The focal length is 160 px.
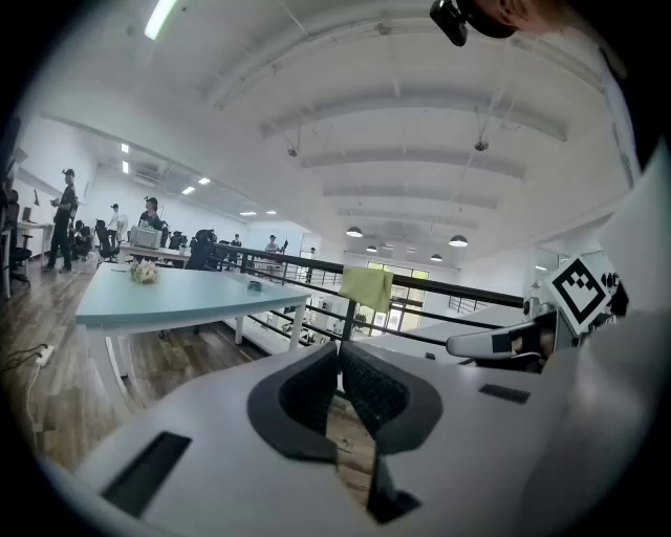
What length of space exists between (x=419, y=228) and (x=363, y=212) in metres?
2.316

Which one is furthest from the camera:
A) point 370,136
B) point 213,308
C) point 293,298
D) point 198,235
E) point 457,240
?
point 457,240

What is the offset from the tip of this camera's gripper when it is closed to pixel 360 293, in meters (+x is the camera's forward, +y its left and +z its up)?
(1.008, -0.168, -0.129)

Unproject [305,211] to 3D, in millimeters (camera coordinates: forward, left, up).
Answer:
(4861, 956, 1809)

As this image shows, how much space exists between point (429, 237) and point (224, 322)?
22.892 feet

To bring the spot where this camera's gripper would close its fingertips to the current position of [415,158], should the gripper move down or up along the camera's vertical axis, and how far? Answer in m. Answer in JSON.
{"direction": "up", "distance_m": 2.458}

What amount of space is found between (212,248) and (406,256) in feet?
20.764

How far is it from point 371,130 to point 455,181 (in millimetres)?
2522

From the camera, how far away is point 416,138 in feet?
8.148

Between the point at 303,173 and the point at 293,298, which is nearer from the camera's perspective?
the point at 293,298

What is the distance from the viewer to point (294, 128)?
250.3 centimetres

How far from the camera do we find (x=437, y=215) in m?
4.848

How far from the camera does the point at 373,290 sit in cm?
107.9

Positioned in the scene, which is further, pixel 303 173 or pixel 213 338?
pixel 303 173

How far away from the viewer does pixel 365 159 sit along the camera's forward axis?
3.317 m

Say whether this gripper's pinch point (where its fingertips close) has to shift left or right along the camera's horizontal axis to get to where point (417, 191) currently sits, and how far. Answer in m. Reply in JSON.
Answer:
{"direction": "right", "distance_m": 2.450}

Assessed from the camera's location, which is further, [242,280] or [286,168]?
[286,168]

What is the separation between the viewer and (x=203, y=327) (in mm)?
1452

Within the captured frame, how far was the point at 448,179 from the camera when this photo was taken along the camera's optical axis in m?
3.250

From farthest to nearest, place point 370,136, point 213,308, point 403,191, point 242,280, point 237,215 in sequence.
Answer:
1. point 237,215
2. point 403,191
3. point 370,136
4. point 242,280
5. point 213,308

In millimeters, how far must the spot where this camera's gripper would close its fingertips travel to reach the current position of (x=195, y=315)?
599

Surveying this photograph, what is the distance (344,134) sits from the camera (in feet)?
9.213

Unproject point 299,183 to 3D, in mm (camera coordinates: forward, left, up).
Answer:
(4305, 1070, 2513)

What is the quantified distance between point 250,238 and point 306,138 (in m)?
3.984

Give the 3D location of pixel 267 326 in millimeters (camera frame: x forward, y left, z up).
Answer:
(1518, 702, -613)

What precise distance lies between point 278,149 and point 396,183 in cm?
332.4

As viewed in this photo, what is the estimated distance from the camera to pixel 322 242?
225.18 inches
